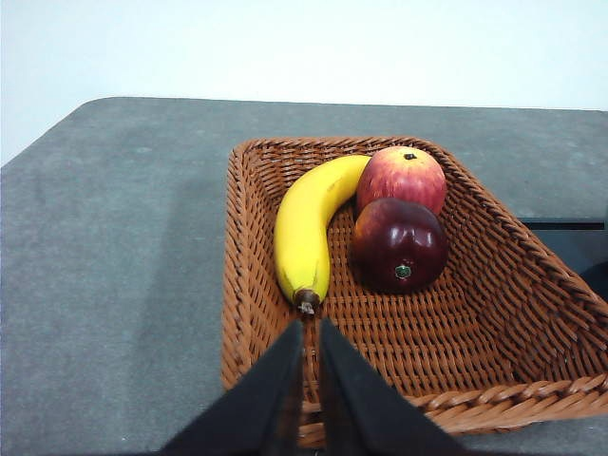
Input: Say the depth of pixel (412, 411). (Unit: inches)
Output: 3.0
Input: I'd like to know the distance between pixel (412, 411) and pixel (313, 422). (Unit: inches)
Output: 4.2
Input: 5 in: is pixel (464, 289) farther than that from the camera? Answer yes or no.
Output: Yes.
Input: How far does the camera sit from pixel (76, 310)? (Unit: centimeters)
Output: 29.0
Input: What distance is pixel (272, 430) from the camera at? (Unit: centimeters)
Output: 7.7
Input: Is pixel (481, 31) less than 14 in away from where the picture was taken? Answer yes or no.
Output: No.
